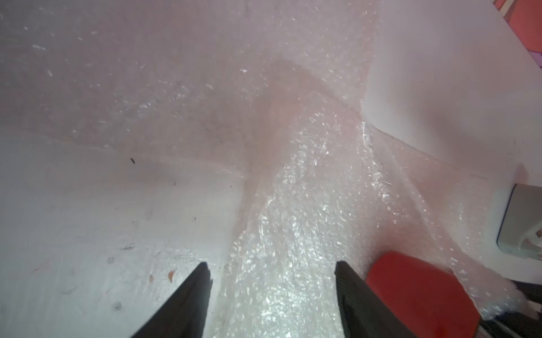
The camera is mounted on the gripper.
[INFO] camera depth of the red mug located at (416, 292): 16.1 cm
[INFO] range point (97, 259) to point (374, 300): 15.5 cm
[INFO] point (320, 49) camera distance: 17.0 cm
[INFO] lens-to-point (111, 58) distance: 11.6 cm
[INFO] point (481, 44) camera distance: 27.5 cm
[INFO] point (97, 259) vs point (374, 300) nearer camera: point (374, 300)
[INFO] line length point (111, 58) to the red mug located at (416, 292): 27.9 cm
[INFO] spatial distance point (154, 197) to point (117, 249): 3.7 cm
